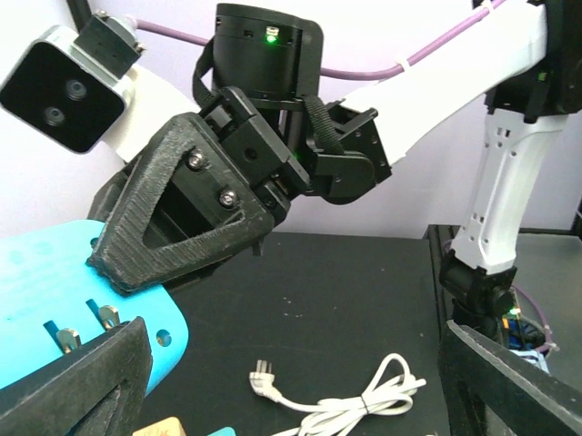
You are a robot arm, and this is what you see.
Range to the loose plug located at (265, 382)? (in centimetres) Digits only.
49.1
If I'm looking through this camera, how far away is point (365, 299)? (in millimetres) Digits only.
641
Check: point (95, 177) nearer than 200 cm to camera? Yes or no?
yes
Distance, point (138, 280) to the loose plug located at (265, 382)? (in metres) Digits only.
0.433
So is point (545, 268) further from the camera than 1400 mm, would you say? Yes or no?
no
